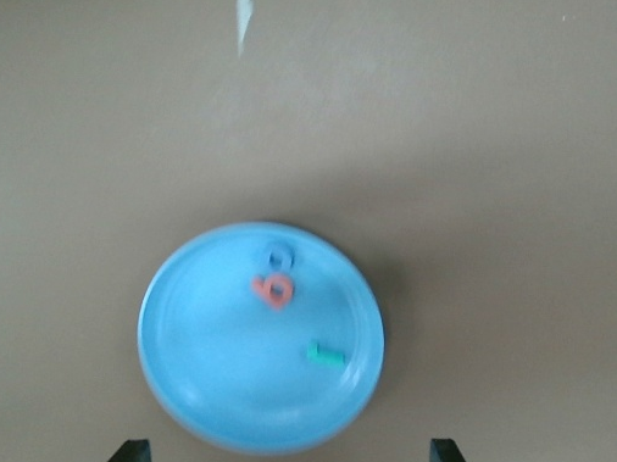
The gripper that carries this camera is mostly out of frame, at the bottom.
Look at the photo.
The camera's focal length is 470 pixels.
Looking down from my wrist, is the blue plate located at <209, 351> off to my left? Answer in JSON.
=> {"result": true}
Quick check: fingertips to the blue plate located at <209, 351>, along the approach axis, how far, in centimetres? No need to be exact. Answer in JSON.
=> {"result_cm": 24}
